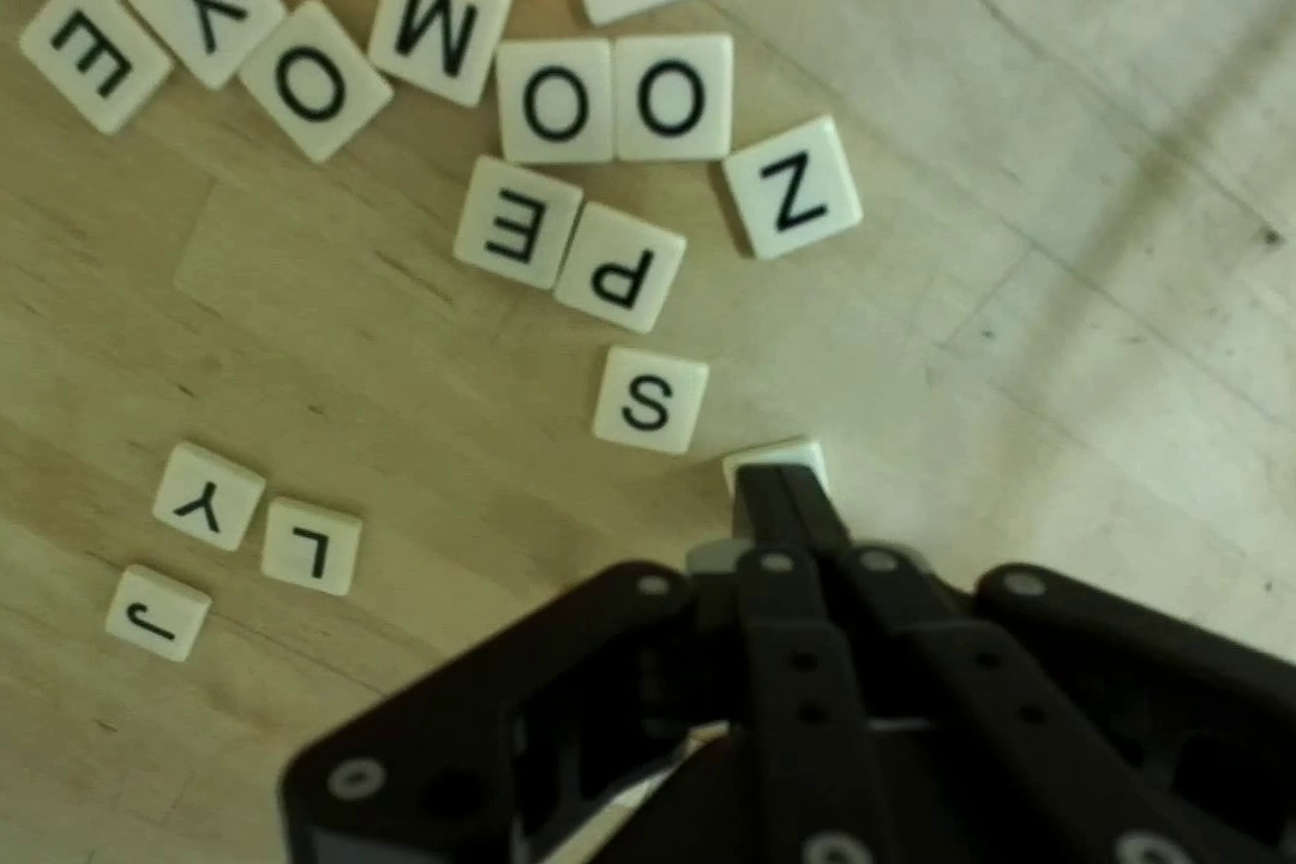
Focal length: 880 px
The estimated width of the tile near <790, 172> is 1.9 cm.
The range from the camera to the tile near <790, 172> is 14.5 cm.
